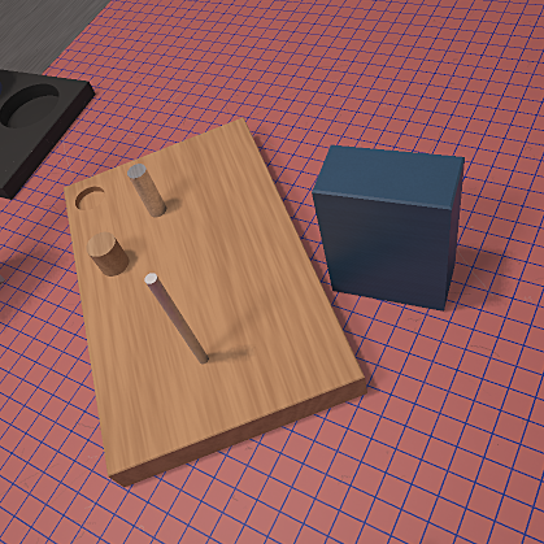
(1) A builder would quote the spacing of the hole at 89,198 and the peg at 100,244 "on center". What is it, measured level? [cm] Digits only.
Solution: 5.3
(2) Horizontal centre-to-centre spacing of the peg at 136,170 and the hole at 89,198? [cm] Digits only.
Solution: 4.5
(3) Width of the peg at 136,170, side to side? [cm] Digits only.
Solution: 1.0
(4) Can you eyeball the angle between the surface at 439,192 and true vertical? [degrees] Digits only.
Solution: 90
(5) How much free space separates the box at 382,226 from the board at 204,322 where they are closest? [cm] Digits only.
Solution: 0.5
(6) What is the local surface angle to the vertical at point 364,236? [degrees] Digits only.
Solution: 0
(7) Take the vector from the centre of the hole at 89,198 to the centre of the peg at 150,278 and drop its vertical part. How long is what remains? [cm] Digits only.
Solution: 12.9
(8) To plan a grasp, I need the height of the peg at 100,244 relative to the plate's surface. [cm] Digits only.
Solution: 1.7
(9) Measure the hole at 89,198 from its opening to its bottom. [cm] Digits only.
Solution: 0.4
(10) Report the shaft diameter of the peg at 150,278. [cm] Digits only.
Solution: 0.5
